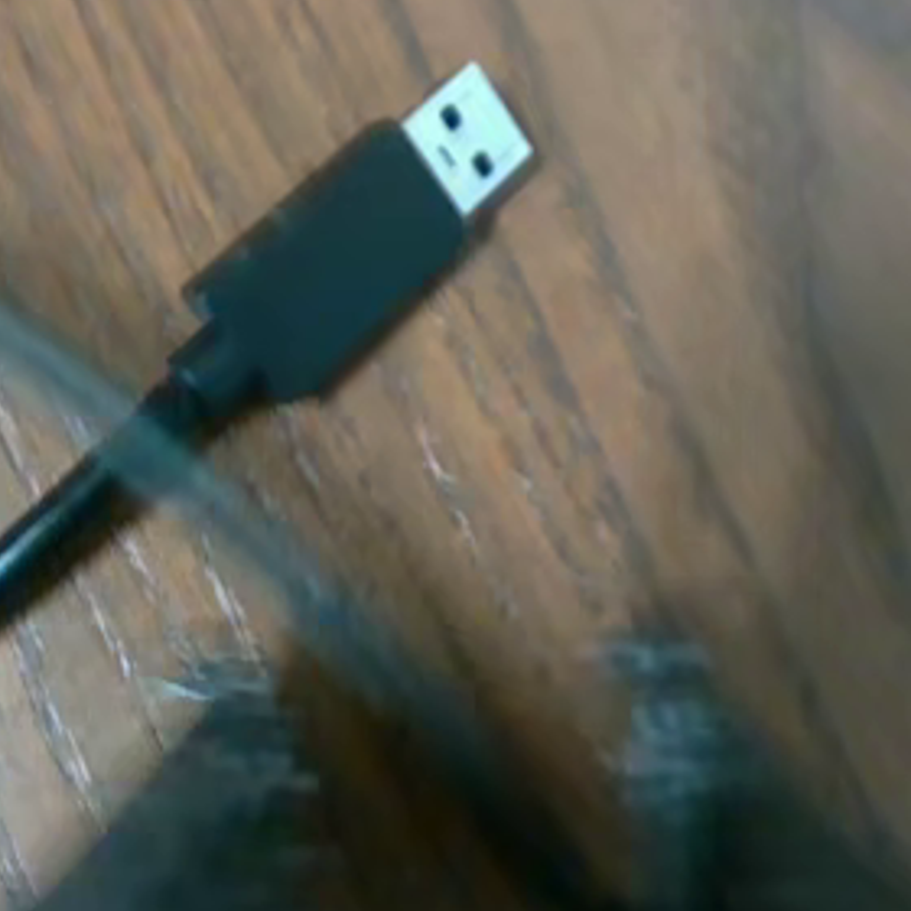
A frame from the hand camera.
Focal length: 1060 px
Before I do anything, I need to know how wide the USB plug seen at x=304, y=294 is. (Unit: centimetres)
1.7 cm.
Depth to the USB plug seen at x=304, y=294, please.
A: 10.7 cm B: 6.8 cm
A
